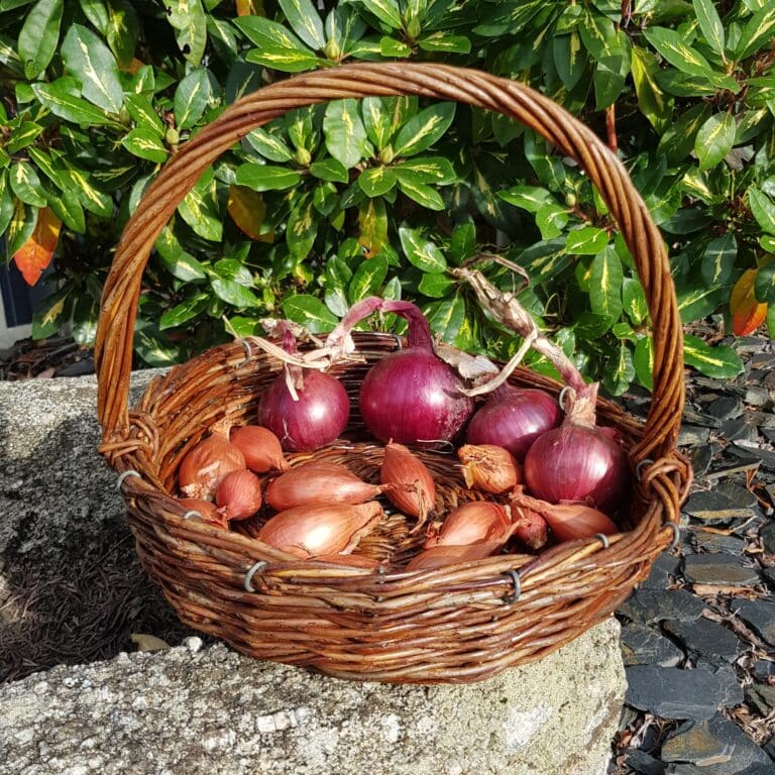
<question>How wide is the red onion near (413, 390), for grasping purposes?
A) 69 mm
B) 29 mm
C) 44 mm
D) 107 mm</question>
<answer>A</answer>
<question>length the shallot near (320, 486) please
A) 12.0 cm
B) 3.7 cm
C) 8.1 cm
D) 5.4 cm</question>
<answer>C</answer>
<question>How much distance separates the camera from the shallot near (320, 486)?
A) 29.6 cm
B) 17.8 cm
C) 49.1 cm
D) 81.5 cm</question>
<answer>D</answer>
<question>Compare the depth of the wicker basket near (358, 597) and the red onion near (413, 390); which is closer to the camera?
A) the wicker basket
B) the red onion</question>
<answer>A</answer>
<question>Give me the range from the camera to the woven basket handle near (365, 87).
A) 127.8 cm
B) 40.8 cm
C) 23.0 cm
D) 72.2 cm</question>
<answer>D</answer>
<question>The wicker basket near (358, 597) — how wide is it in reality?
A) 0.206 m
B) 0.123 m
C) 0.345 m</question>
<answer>C</answer>
